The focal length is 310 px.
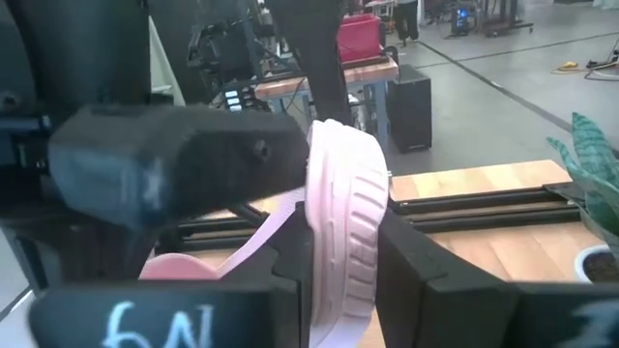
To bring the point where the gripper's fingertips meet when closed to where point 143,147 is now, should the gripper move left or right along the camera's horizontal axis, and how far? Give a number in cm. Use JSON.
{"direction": "left", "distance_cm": 4.6}

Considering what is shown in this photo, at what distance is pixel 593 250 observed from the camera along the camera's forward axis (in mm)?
360

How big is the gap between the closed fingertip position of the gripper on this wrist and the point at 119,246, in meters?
0.082

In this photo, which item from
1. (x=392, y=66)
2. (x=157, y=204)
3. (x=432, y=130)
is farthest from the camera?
(x=432, y=130)

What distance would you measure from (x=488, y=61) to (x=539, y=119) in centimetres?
189.3

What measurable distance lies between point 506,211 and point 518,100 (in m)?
3.016

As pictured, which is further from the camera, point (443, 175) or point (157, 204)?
point (443, 175)

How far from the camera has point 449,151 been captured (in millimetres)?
2380

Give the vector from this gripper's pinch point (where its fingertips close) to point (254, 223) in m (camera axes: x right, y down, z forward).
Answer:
(-0.106, 0.074, 0.471)

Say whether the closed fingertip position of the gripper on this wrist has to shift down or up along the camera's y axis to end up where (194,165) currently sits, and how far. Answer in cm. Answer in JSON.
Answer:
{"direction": "up", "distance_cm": 2.0}

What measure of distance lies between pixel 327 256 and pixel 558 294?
0.059 m

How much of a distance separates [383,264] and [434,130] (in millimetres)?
2867

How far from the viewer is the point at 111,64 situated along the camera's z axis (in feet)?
0.339

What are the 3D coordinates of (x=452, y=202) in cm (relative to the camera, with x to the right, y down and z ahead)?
(25.4, 5.0, 54.4)

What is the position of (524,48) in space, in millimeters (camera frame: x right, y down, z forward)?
(2790, -1598, 3960)

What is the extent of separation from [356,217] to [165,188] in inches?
2.00

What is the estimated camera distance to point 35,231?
4.17 inches

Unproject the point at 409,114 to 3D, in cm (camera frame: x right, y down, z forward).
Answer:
(79.8, -45.9, 241.7)

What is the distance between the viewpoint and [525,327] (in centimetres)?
3.5

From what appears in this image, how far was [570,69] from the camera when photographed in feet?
10.739

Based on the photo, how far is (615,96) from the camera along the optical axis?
2.578 metres

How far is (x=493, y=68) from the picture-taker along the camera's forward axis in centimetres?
379.0

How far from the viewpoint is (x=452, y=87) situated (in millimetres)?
3513

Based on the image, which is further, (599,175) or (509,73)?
(509,73)

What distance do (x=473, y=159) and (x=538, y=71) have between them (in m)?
2.099

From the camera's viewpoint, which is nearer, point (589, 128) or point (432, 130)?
point (589, 128)

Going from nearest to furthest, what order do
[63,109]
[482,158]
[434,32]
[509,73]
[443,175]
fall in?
[63,109] < [443,175] < [482,158] < [509,73] < [434,32]
